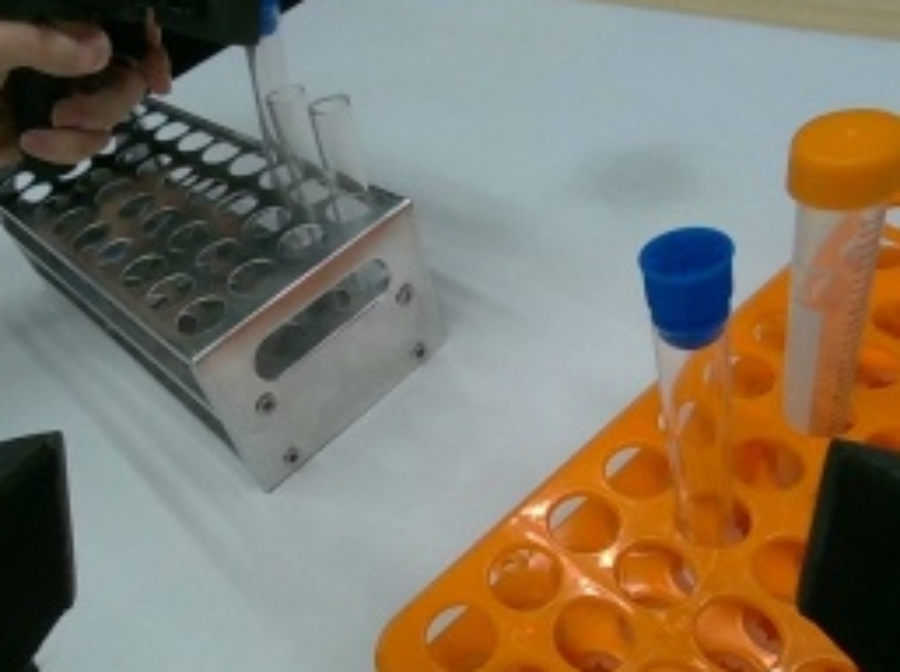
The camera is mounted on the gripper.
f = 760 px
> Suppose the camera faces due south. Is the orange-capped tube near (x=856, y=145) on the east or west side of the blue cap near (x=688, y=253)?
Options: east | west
west
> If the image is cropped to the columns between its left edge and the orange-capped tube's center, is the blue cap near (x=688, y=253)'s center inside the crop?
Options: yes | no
yes
